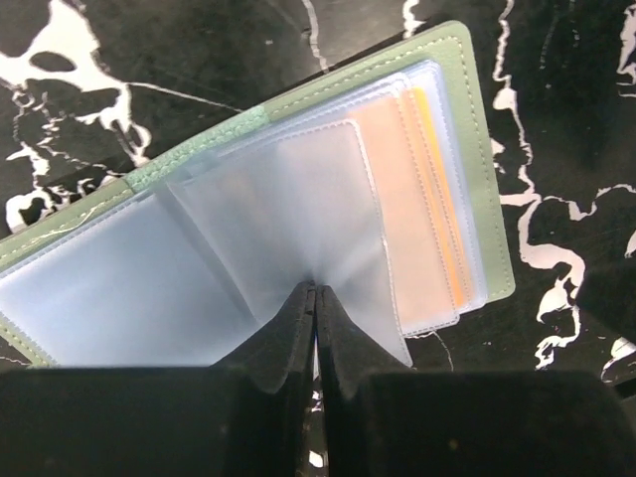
Question: Tell me how far into the scene the card holder near column 105, row 288 sits, measured from the camera.
[A] 3.0 cm
[B] 14.5 cm
[C] 6.6 cm
Answer: B

Question: distance camera pixel column 183, row 80
[A] 18.8 cm
[B] 11.5 cm
[C] 7.0 cm
[D] 4.3 cm
Answer: B

Question: how far between pixel column 391, row 194 and the card holder near column 105, row 288
[A] 26.9 cm
[B] 16.4 cm
[C] 10.1 cm
Answer: C

Question: Is the distance from the camera to pixel column 89, row 316 smaller than the distance from the camera to pixel column 255, row 105?
[A] No
[B] Yes
Answer: A

Question: Looking at this photo, would you say pixel column 391, row 194 is nearer to the camera than pixel column 279, row 367?
[A] Yes
[B] No
Answer: B

